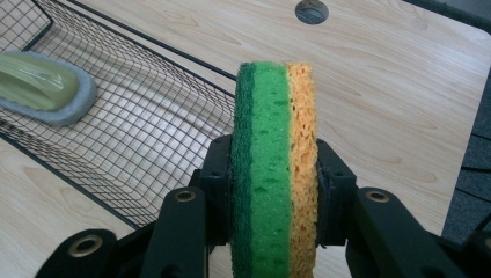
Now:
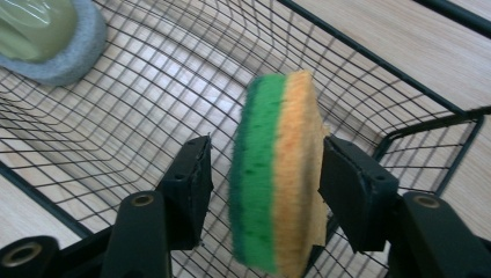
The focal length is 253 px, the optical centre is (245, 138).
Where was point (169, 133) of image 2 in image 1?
[135, 150]
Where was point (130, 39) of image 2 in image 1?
[111, 95]
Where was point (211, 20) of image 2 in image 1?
[163, 81]
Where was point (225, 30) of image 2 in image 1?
[171, 86]
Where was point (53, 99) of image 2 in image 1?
[60, 134]
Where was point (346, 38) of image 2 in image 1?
[218, 87]
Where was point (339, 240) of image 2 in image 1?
hidden
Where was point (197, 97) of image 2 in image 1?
[153, 127]
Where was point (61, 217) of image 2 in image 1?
[70, 182]
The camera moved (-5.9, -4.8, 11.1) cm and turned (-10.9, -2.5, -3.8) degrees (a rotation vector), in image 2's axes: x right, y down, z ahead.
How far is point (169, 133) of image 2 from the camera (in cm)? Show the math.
Same point in image 1: (135, 150)
Lens distortion: small
With the camera's turn undone = (135, 150) rotated by (10.9, 2.5, 3.8) degrees = (148, 95)
Parallax in y = 95 − 133 = -38 px
Pixels from centre = 95 − 138 = -43 px
Depth = (focal length × move down − pixels from centre × move ahead) / parallax = (253 × (-4.8) − (-43) × 11.1) / (-38) = (-1214.4 − (-477.3)) / (-38) = -737.1 / (-38) = 19.4 cm
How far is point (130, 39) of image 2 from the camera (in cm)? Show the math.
Same point in image 1: (111, 95)
Lens distortion: small
With the camera's turn undone = (111, 95) rotated by (10.9, 2.5, 3.8) degrees = (123, 36)
Parallax in x = 123 − 130 = -7 px, too small to triangulate
Depth by eye ≈ 20.7 cm
